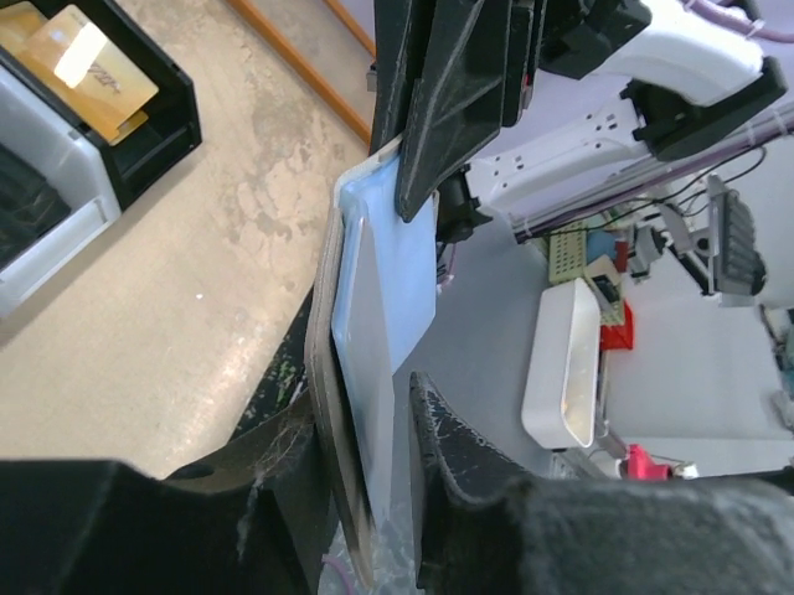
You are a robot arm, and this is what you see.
Still short of the black-and-white bin tray at [174, 118] after the jaws advance 8 inches straight ahead? Return JSON. -> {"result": true}
How far is it from the fingertips to the orange-gold credit card at [84, 68]? Report lengths in inches. Return JSON. -> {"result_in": 16.8}
How far sideways must you move the gripper to be aligned with the black-and-white bin tray at [174, 118]? Report lengths in inches. Return JSON. Count right as positive. -> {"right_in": -8.1}
